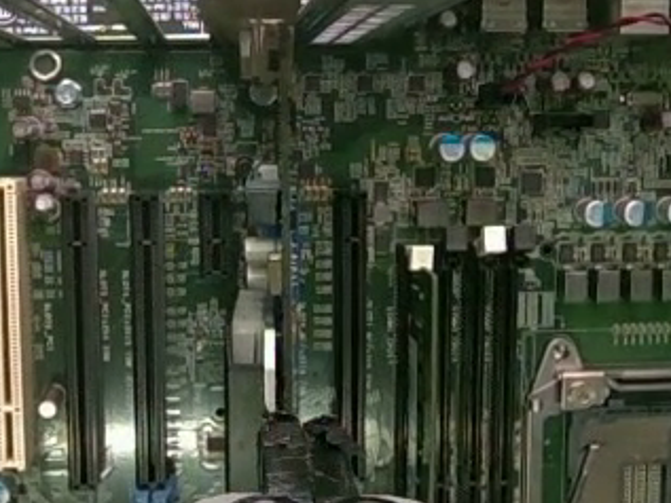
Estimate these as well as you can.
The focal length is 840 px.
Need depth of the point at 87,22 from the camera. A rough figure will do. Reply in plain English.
Looking through the camera, the point at 87,22 is about 19 centimeters away.
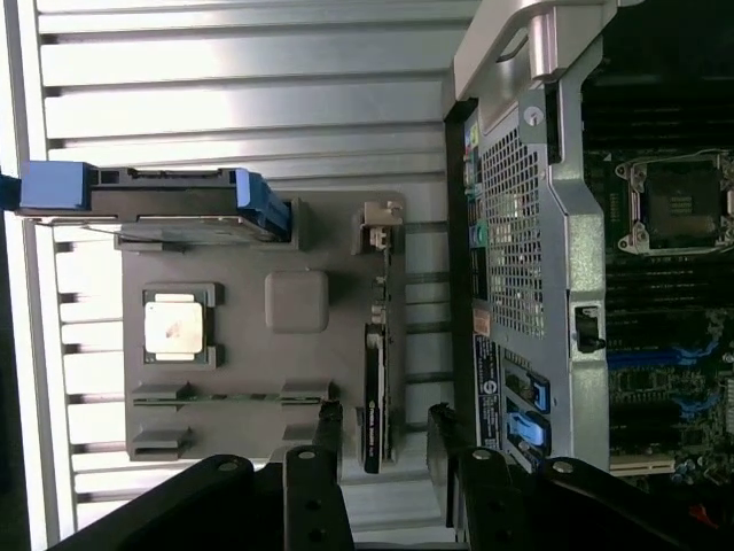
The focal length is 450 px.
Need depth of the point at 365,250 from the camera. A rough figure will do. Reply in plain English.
Looking through the camera, the point at 365,250 is about 34 centimeters away.
